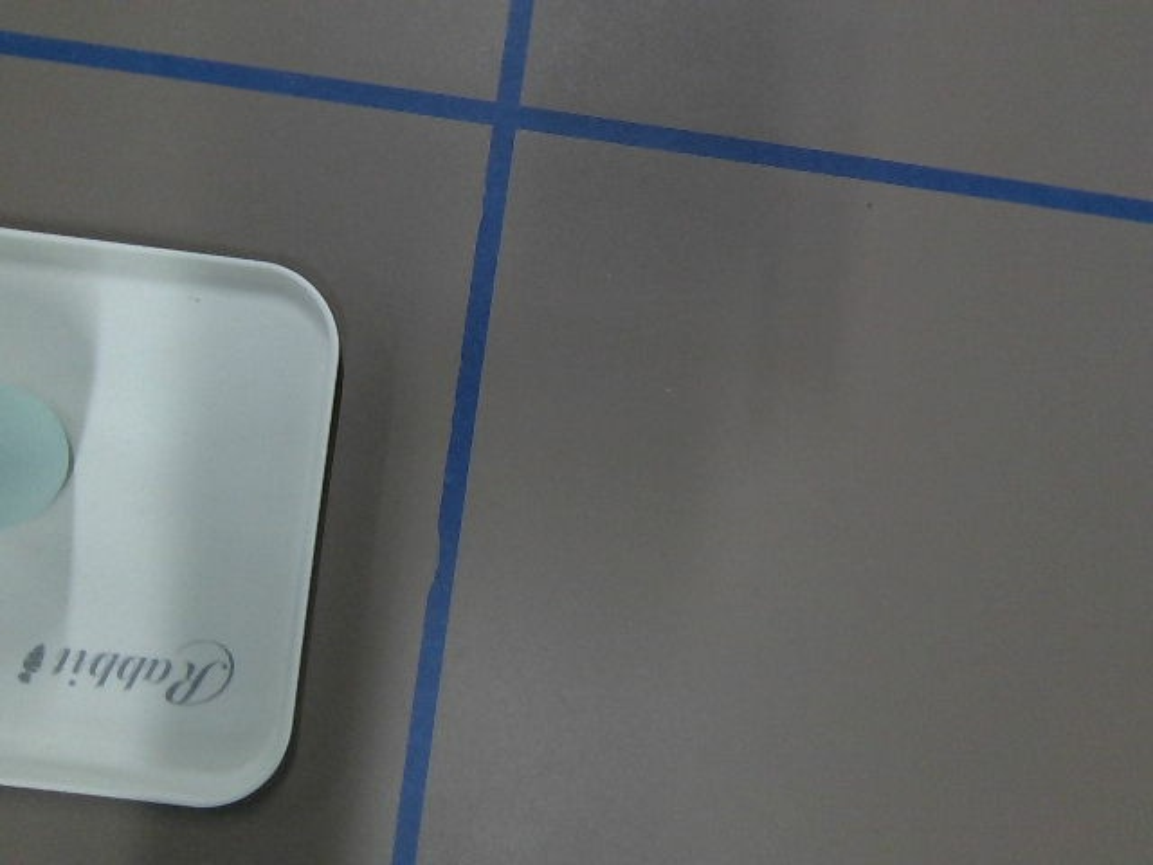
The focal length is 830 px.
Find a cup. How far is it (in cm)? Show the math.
Location: (20, 458)
Edges: (36, 397), (36, 516)
Apparent span = 516 − 397 = 119 px
Physical span ≈ 5.0 cm
Distance = focal length × physical span / apparent span = 830 × 5.0 / 119 = 34.9 cm
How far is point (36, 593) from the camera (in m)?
0.349
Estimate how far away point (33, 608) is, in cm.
34.9
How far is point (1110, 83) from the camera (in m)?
0.374
